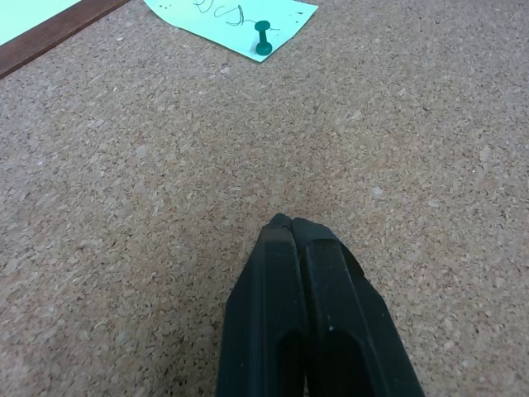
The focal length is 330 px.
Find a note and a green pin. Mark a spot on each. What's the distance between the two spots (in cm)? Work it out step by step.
Note: pixel (223, 21), depth ≈ 16.8 cm
Green pin: pixel (263, 49), depth ≈ 15.4 cm
Gap across the image ≈ 3.0 cm
Depth gap = 16.8 − 15.4 = 1.4 cm
Straight-line distance = √(gap across the image² + depth gap²) = √(3.0² + 1.4²) = 3.3 cm
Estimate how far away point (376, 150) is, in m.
0.126
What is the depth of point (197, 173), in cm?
12.2
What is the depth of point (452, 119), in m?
0.133
